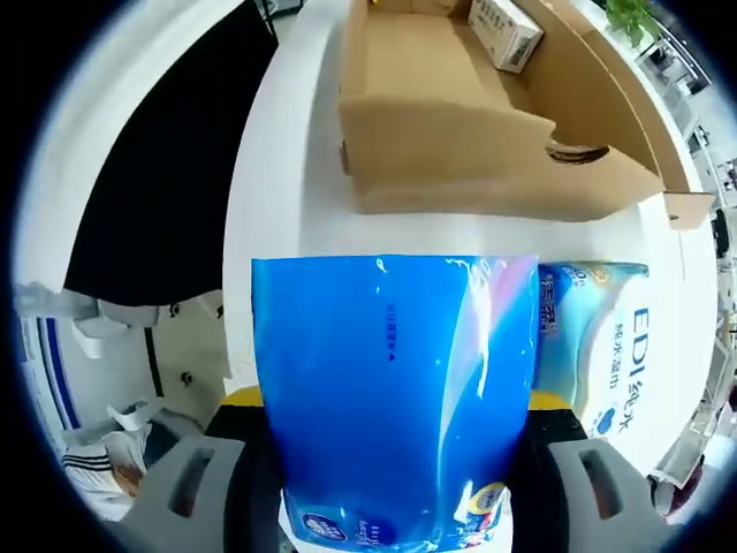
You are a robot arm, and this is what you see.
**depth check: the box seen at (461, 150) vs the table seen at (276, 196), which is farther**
The table

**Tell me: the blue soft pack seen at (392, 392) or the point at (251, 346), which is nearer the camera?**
The blue soft pack seen at (392, 392)

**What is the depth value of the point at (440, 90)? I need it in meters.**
0.14 meters

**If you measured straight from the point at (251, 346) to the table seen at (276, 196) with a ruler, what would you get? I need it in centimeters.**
10 centimeters

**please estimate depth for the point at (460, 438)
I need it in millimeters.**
62 millimeters

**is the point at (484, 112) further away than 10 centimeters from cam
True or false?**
False

